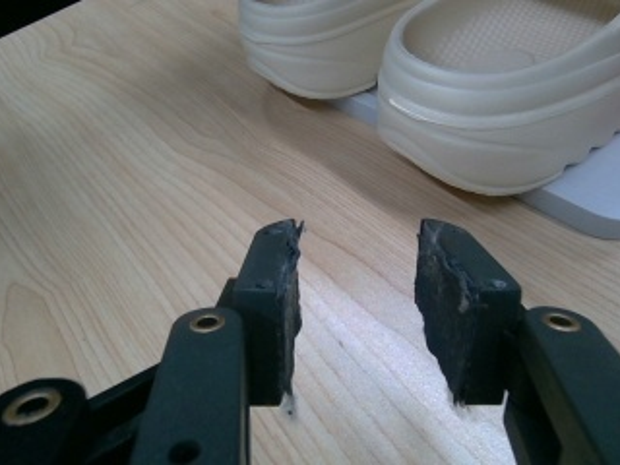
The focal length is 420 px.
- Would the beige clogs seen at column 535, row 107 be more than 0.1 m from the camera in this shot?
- Yes
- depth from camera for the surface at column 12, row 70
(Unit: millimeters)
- The camera is 366 mm from the surface at column 12, row 70.
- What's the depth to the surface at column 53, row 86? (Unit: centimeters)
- I'd estimate 33.4 cm.
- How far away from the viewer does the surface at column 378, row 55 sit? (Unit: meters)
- Maybe 0.221 m.
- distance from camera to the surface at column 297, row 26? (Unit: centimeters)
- Approximately 20.0 cm.
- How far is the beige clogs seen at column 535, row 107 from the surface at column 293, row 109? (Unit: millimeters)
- Straight line: 149 mm.
